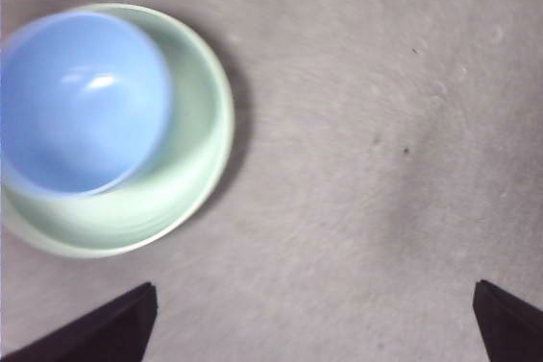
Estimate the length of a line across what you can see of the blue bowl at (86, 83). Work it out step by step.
Actual size ≈ 12.7 cm
Edges: (86, 12), (86, 193)
Apparent size = 193 - 12 = 181 px
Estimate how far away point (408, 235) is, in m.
0.33
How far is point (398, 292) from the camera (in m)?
0.32
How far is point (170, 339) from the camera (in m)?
0.33
